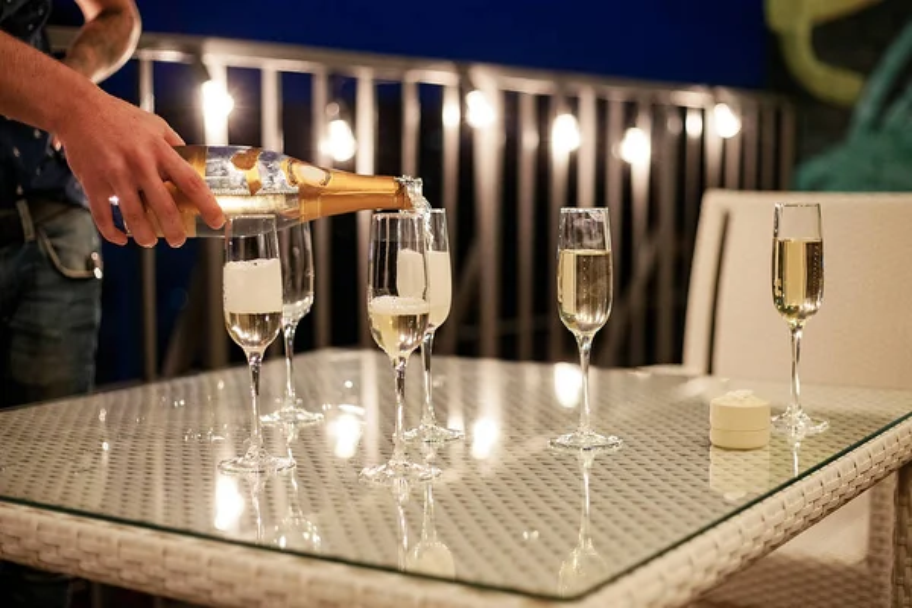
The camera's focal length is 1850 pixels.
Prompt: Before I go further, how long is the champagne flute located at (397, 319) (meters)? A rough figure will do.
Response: 0.2 m

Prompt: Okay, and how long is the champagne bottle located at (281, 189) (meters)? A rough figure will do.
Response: 0.3 m

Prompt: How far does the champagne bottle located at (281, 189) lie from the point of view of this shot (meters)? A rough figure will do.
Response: 1.8 m

